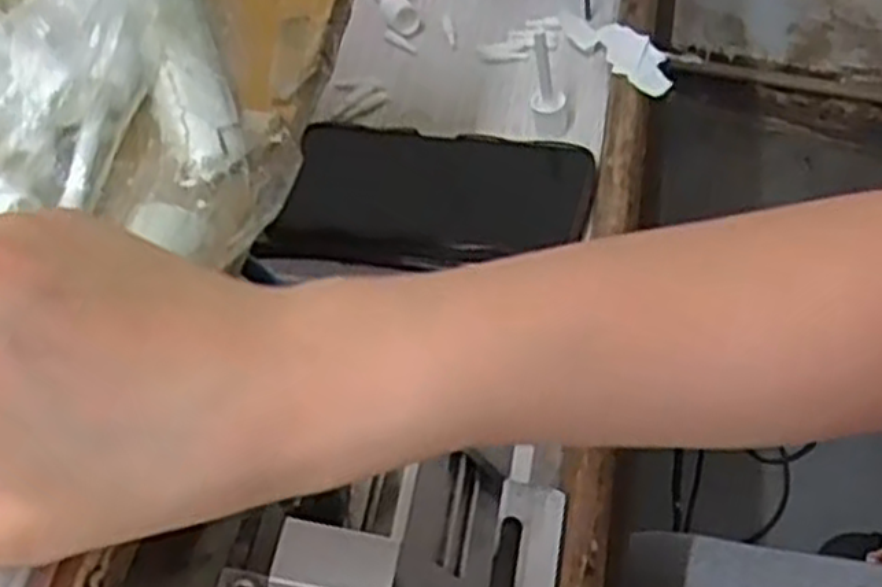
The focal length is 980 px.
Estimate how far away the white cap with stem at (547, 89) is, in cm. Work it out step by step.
Edge pixels: (544, 30), (544, 135)
True size ≈ 5.5 cm
Size in the image = 135 - 30 = 105 px
Distance = focal length · true size / size in the image = 980 · 5.5 / 105 = 51.3 cm
